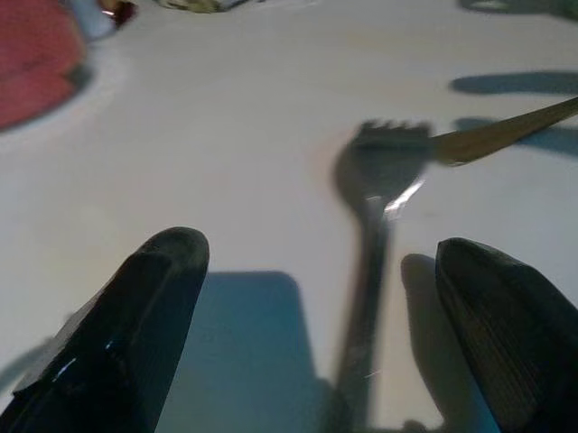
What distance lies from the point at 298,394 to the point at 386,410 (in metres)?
0.02

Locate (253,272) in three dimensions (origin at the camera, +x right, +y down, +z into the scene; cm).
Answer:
(-1.2, 1.9, 11.9)

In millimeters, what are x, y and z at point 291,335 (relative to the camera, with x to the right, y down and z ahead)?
(0, 34, 103)

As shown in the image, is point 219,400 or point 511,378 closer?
point 511,378

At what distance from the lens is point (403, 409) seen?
3.39 inches

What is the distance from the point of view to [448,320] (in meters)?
0.09

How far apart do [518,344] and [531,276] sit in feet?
0.05

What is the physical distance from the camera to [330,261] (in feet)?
0.39

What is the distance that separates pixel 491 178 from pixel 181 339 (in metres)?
0.12

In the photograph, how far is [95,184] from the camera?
0.16 m

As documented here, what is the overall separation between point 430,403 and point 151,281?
7.0cm

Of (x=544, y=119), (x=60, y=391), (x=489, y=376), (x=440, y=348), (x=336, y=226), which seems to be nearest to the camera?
(x=60, y=391)

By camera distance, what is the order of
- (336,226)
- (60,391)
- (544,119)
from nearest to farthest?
(60,391), (336,226), (544,119)

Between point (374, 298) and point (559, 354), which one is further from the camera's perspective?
point (374, 298)

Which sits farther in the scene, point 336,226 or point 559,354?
point 336,226

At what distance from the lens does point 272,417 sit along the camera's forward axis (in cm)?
8.9

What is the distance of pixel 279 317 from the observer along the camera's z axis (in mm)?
107

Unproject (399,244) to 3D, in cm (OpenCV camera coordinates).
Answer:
(3.5, 0.9, 11.8)

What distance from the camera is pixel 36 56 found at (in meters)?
0.21

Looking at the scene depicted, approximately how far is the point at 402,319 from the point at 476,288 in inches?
1.08

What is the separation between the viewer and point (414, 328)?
0.10 meters

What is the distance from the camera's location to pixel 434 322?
9.9 cm
